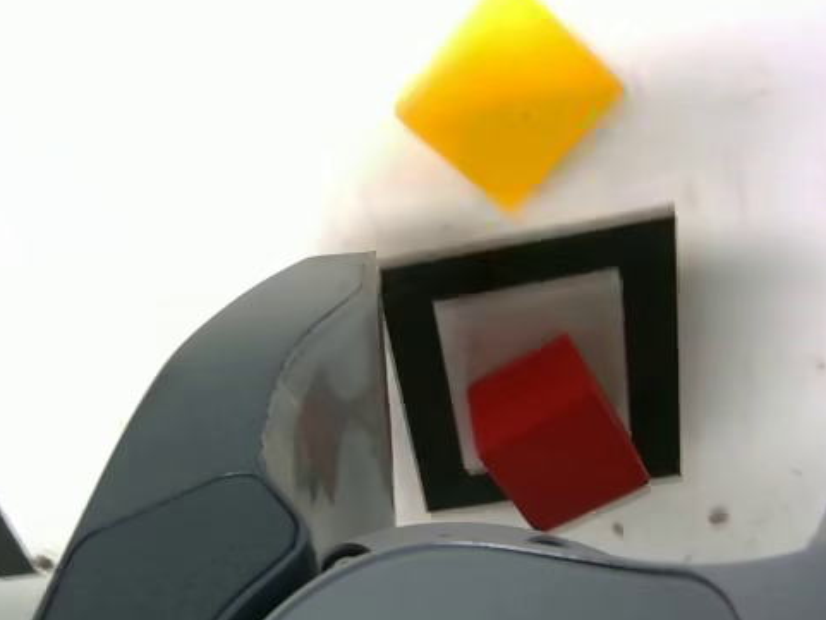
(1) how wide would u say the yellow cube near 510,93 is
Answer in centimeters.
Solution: approximately 3.8 cm
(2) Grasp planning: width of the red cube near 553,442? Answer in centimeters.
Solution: approximately 4.2 cm
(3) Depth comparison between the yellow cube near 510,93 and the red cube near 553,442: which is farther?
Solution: the red cube
